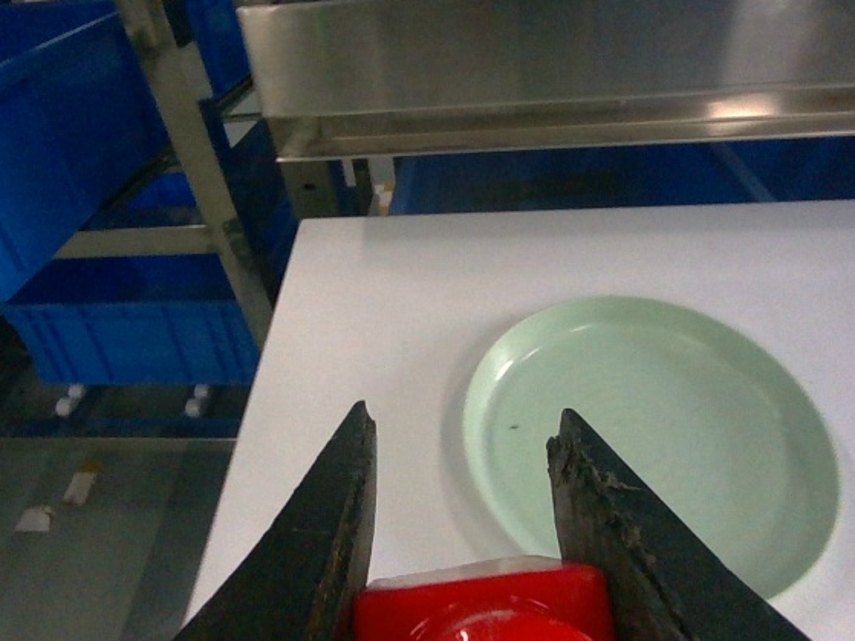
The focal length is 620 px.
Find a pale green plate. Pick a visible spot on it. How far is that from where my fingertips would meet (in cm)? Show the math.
Where the fingertips would meet: at (459, 423), depth ≈ 10.1 cm
Pale green plate: at (656, 435), depth ≈ 33.4 cm
Ahead = object depth - fingertip depth = 33.4 - 10.1 = 23.3 cm
Right of the fingertips ≈ 12.9 cm
Down from the fingertips ≈ 5.9 cm
Total distance = sqrt(ahead^2 + right^2 + down^2) = sqrt(23.3^2 + 12.9^2 + 5.9^2) = 27.3 cm
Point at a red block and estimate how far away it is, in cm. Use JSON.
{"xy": [485, 603], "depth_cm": 7.0}
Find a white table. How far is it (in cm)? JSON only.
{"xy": [366, 289], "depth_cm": 43.9}
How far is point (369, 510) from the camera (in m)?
0.088
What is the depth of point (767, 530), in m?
0.297
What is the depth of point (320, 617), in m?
0.063
